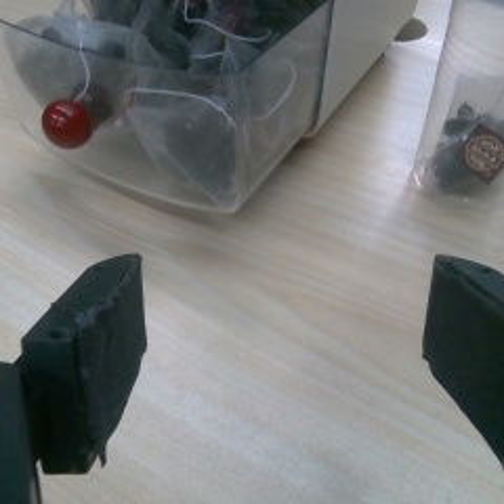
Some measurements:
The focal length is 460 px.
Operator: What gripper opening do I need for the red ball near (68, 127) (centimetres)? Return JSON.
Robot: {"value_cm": 1.7}
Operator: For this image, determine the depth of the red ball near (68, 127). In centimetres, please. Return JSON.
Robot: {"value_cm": 15.8}
